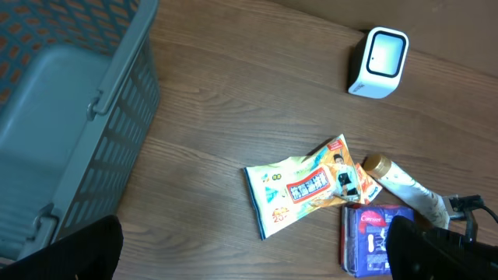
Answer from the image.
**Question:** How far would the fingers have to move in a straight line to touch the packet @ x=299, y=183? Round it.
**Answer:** Around 39 centimeters to the packet @ x=299, y=183.

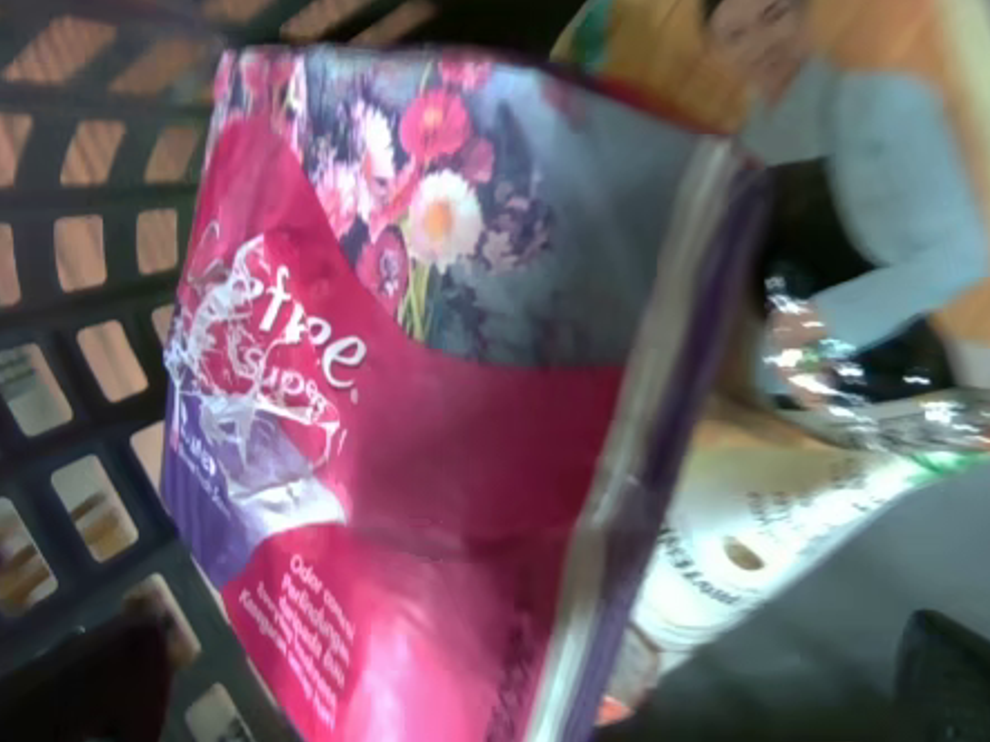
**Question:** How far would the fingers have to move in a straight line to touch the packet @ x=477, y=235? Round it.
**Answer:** Around 5 centimeters to the packet @ x=477, y=235.

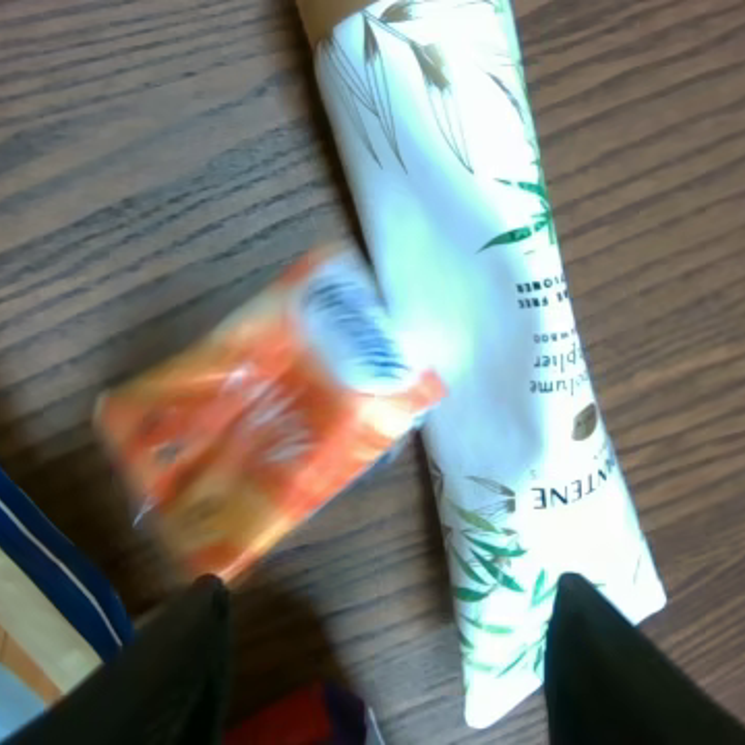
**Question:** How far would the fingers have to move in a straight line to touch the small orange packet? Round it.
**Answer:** Around 7 centimeters to the small orange packet.

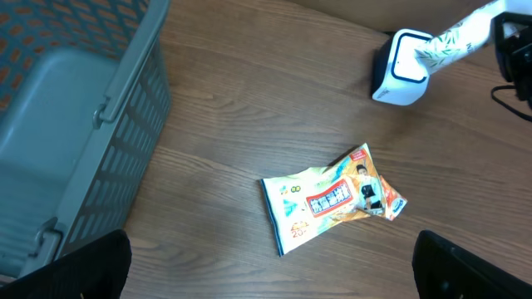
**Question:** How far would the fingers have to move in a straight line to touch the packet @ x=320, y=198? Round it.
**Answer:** Around 39 centimeters to the packet @ x=320, y=198.

